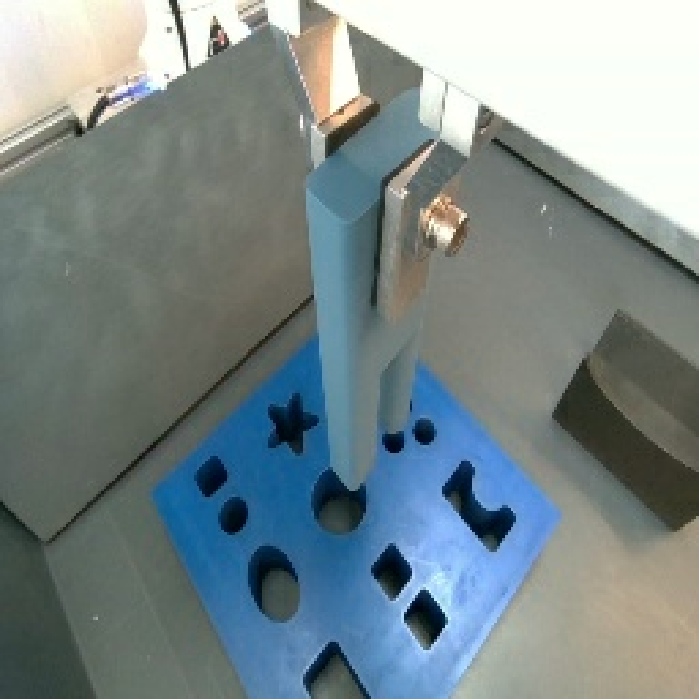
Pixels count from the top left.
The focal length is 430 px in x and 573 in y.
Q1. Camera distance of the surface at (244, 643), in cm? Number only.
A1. 29.4

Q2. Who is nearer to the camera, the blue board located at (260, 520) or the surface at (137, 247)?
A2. blue board located at (260, 520)

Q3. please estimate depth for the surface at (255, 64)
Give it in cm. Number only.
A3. 44.4

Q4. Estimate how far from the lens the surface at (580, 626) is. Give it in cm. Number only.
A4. 33.6

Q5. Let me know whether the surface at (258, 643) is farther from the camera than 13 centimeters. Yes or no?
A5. yes

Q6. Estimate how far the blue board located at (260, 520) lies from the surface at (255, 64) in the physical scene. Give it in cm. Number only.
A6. 34.3

